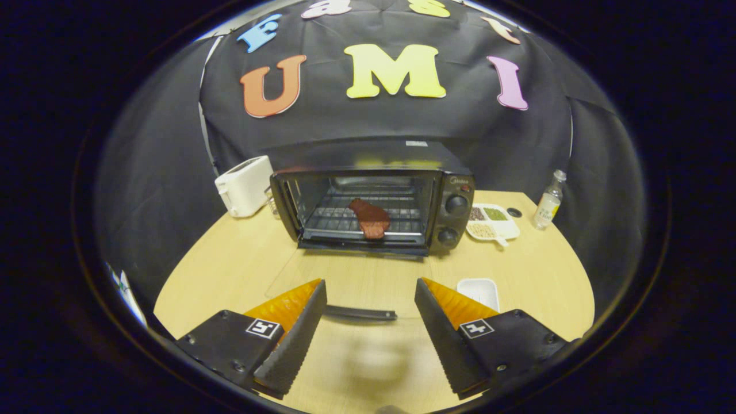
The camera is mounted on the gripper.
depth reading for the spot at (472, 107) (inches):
20.2
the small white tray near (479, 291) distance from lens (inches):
9.6
